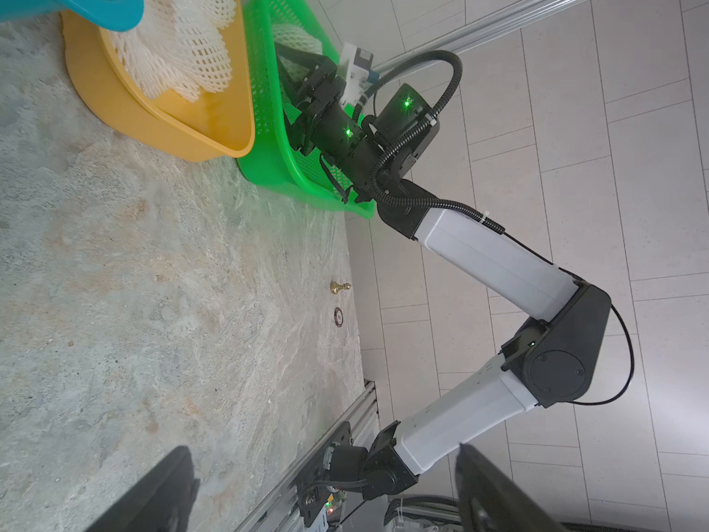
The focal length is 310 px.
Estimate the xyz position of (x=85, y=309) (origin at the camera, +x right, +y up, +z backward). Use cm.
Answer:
(-19.7, -3.0, -20.7)

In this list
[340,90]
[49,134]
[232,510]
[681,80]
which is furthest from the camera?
[681,80]

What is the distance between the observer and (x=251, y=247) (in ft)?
1.312

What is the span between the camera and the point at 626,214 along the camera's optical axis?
24.81 inches

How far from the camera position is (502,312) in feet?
2.314

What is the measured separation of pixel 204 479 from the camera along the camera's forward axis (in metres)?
0.279

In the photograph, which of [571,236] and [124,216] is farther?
[571,236]

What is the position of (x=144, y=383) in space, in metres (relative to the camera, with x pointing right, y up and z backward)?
(-0.176, -0.092, -0.239)

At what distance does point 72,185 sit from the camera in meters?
0.211

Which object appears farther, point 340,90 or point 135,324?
point 340,90

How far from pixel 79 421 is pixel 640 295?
2.760 ft

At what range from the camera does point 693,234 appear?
598mm

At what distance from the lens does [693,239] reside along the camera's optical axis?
0.598 m

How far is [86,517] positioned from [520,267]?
45.8 centimetres

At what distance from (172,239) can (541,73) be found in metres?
0.755

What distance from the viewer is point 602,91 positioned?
0.643 m

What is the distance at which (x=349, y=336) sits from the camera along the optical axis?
687mm

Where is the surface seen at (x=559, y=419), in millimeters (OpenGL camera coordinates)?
(425, -300, -671)

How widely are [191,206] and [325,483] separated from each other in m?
0.400

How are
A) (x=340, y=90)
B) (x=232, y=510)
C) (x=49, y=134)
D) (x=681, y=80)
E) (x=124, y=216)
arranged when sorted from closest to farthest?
(x=49, y=134) < (x=124, y=216) < (x=232, y=510) < (x=340, y=90) < (x=681, y=80)

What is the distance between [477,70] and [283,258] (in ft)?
1.946

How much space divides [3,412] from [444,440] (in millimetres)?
440

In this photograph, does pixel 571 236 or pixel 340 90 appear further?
pixel 571 236
